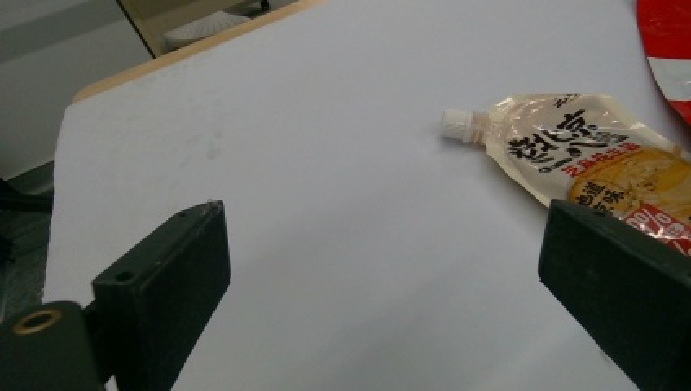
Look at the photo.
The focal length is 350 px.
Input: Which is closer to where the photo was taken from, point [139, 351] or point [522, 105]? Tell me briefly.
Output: Of point [139, 351] and point [522, 105], the one in front from the camera's view is point [139, 351].
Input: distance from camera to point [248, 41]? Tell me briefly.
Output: The camera is separated from point [248, 41] by 37.8 centimetres.
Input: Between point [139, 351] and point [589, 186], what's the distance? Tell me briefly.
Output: The actual distance between point [139, 351] and point [589, 186] is close to 18.7 centimetres.
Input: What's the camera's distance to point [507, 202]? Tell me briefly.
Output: Measured from the camera, point [507, 202] is 18.8 centimetres away.
